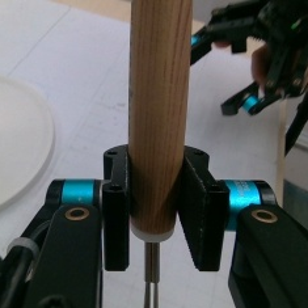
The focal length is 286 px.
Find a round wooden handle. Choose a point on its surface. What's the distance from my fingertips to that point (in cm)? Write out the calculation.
Where the fingertips would meet: pixel (150, 176), depth ≈ 11.4 cm
Round wooden handle: pixel (160, 98), depth ≈ 8.2 cm
Ahead = object depth − fingertip depth = 8.2 − 11.4 = -3.2 cm
Right of the fingertips ≈ 0.0 cm
Down from the fingertips ≈ -2.4 cm
Distance = √(ahead² + right² + down²) = √((-3.2)² + 0.0² + (-2.4)²) = 4.0 cm
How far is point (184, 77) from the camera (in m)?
0.083
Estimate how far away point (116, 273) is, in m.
0.265
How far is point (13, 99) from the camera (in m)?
0.358
